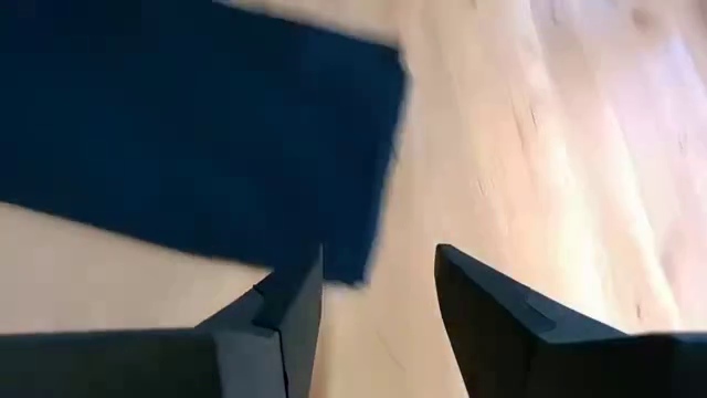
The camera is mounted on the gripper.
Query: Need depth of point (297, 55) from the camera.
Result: Approximately 18.6 cm.
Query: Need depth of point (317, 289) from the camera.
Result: Approximately 8.9 cm.
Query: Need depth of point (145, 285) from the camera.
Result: Approximately 13.2 cm.
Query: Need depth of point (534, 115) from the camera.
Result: Approximately 20.9 cm.
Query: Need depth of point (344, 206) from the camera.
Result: Approximately 16.0 cm.
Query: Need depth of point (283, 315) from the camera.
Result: Approximately 6.3 cm.
